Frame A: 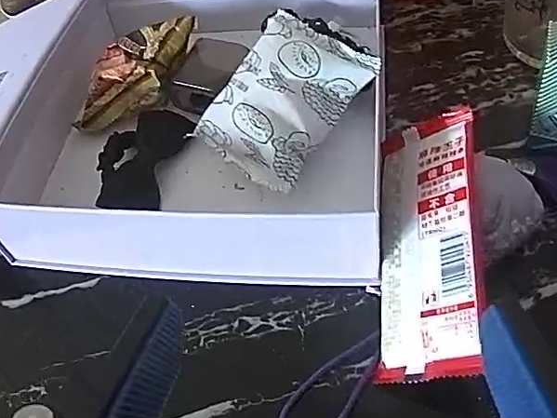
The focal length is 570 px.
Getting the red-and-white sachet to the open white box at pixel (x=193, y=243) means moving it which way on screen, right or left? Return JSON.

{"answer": "left"}

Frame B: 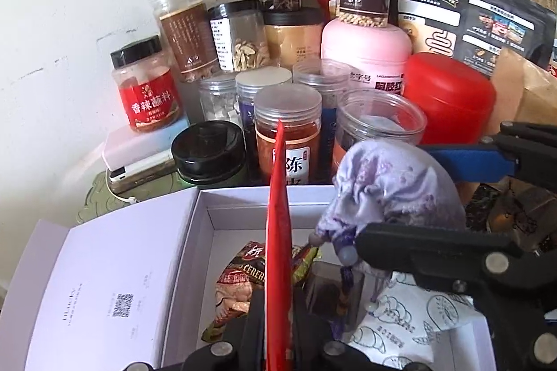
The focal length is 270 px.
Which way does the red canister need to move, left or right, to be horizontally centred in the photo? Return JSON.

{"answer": "left"}

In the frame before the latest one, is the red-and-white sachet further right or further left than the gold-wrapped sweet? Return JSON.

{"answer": "right"}

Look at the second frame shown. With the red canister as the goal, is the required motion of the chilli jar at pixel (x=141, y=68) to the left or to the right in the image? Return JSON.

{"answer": "right"}

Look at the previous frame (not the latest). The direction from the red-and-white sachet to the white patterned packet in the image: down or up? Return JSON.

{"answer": "up"}

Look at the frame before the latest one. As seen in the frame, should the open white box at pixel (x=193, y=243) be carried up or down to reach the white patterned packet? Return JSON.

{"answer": "up"}

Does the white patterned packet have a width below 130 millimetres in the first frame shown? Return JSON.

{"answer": true}

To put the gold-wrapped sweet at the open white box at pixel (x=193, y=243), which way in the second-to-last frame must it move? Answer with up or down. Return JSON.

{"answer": "down"}

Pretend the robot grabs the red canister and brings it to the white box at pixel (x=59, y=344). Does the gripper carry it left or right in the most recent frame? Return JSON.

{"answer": "left"}

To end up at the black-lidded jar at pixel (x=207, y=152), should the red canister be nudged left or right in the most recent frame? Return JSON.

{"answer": "left"}

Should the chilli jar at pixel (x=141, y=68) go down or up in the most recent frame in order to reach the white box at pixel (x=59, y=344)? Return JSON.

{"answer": "down"}

